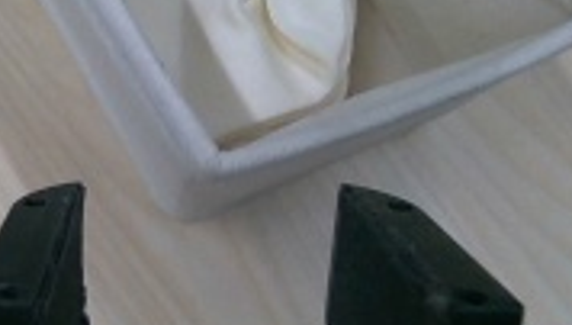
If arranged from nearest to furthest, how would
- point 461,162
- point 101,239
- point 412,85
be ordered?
point 412,85 → point 101,239 → point 461,162

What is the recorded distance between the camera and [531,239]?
0.877ft

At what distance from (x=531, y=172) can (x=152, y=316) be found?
14.5 centimetres

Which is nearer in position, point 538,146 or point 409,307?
point 409,307

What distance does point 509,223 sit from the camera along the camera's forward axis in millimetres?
267

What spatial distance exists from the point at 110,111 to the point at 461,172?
0.13 metres

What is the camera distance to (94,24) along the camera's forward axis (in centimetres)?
14.6

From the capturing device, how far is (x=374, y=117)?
0.494ft

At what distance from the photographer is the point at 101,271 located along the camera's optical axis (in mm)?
234

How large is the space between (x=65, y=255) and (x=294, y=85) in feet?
0.44

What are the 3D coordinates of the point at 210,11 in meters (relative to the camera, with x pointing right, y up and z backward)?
(-0.023, 0.045, -0.211)

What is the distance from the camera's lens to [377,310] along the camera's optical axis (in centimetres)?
8.9

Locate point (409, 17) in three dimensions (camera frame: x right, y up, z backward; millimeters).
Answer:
(38, 47, -241)

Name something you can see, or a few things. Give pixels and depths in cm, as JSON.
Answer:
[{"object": "fabric bin", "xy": [184, 165], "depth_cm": 14.4}]

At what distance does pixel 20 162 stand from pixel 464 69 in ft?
0.49

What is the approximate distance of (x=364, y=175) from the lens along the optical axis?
25.8cm

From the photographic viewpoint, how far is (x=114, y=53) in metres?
0.14

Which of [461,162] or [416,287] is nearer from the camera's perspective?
[416,287]
